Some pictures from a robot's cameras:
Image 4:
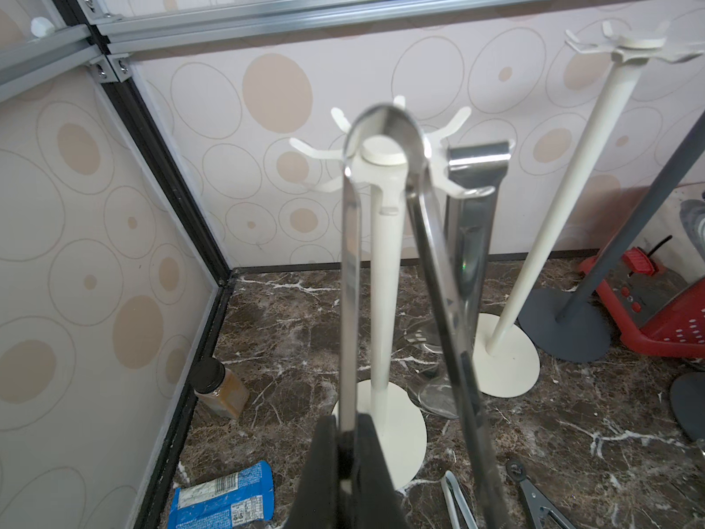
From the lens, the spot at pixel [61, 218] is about 0.337 meters away.
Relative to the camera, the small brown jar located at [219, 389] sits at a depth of 0.393 meters.
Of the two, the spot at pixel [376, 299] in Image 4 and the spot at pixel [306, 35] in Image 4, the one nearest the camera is the spot at pixel [376, 299] in Image 4.
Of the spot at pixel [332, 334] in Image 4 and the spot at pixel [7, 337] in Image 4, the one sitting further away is the spot at pixel [332, 334] in Image 4.
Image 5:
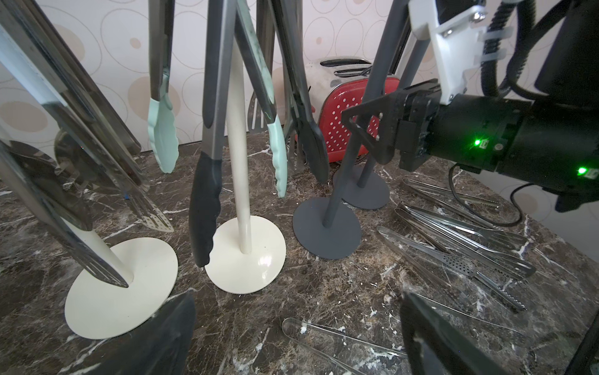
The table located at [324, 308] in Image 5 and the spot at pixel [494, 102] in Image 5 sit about 0.306 meters from each other.
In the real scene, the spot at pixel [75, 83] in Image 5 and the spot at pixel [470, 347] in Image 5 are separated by 0.266 meters, point to point.
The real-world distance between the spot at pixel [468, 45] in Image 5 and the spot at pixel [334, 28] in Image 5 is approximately 0.533 meters.
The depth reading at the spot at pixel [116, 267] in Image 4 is 0.413 meters.
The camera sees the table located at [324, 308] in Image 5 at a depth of 0.321 meters.
